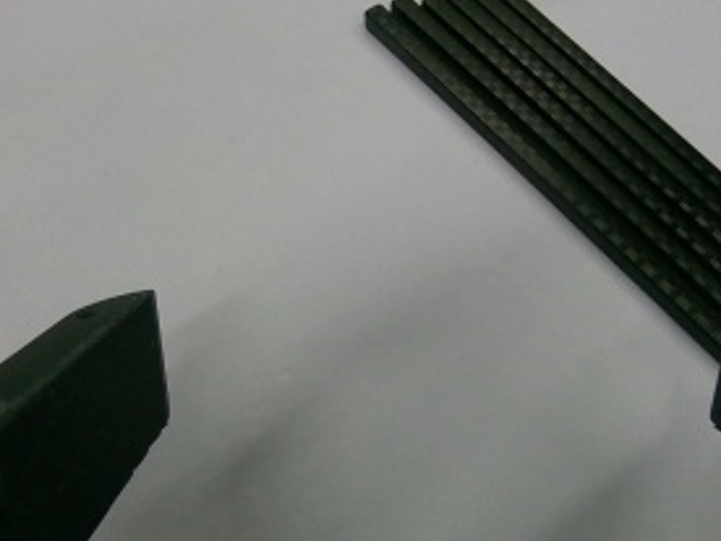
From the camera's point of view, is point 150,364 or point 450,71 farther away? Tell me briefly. I'd go with point 450,71.
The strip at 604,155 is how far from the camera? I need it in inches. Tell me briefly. I'd estimate 5.4 in.
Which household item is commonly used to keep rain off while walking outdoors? An umbrella
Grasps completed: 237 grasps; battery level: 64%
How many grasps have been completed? 237 grasps
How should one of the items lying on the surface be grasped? Across its narrow width, near the middle.
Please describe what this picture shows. The picture shows several long, thin black strips with a woven-looking pattern lying side by side on a pale surface, with dark gripper fingers at the left and right edges.
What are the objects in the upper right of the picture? They are long, thin black strips with a checkered, woven-looking pattern.
